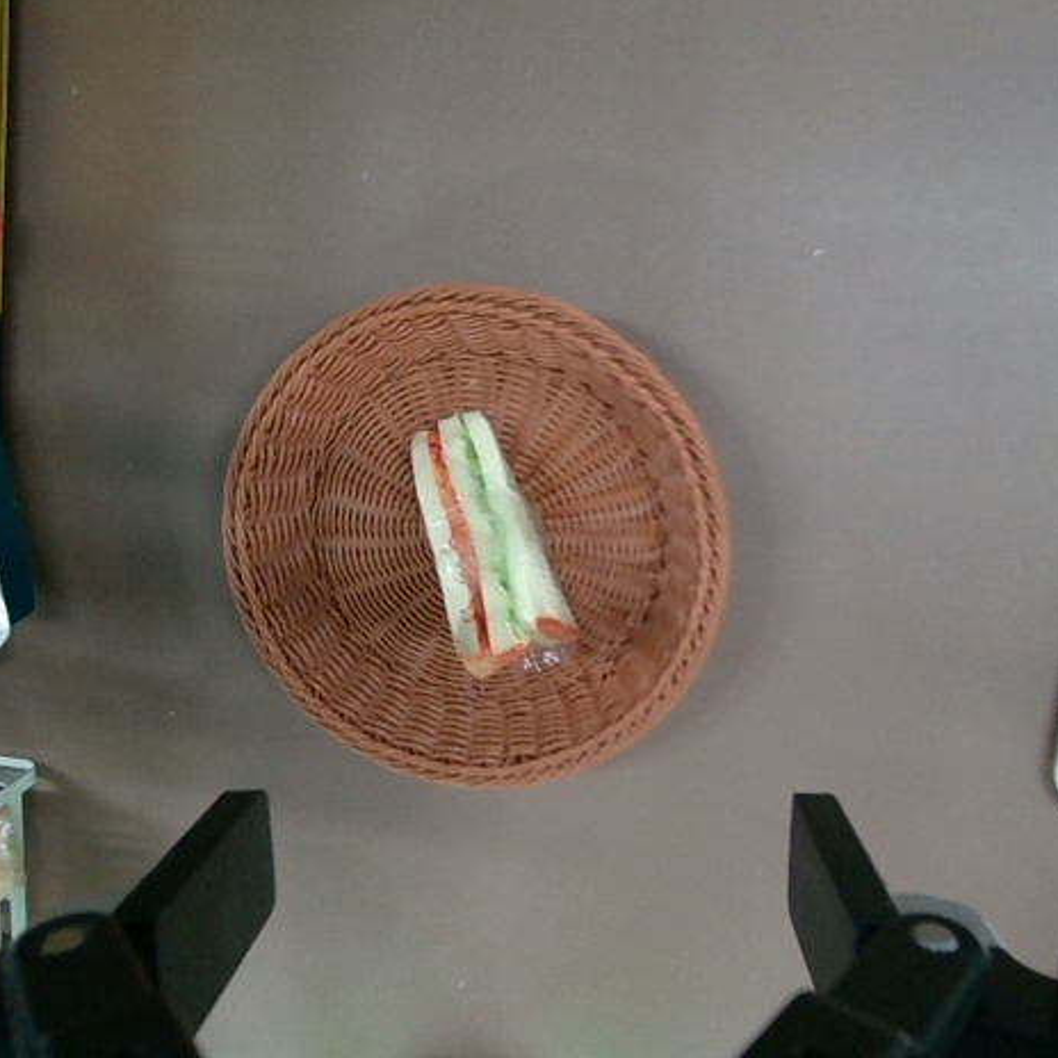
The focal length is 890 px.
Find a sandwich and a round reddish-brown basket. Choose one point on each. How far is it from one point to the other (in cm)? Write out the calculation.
Sandwich: at (489, 548), depth ≈ 46.0 cm
Round reddish-brown basket: at (322, 625), depth ≈ 55.4 cm
Difference in the image plane ≈ 12.8 cm
Depth difference = 55.4 - 46.0 = 9.4 cm
Total distance = √(difference in the image plane² + depth difference²) = √(12.8² + 9.4²) = 15.9 cm
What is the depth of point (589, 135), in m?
0.500
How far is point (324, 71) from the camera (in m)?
0.506
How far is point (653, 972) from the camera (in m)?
0.613
